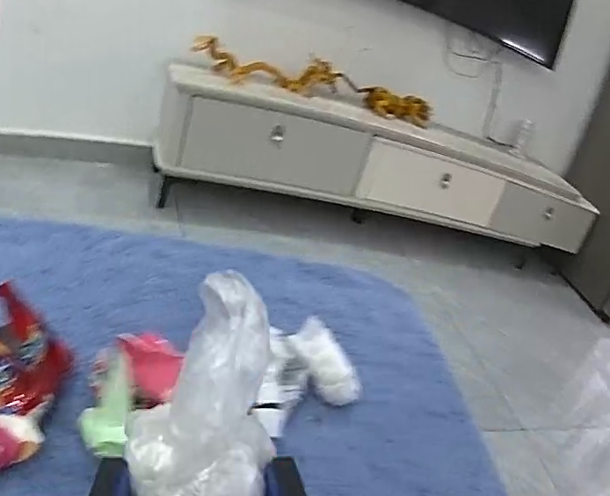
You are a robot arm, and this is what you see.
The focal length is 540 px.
The TV cabinet at 374,170 lies at roughly 5.9 feet from the camera.
The camera is separated from point 500,173 by 6.3 feet.
As for point 194,229 and the red snack bag at 14,359, the farther away is point 194,229.
Of point 204,30 and point 262,464, the one nearer the lens is point 262,464.
The z-distance from the camera to point 392,155 is 5.8 feet.
From the lens, point 424,174 is about 6.1 feet away.
Point 477,212 appears at a camera distance of 6.5 feet.
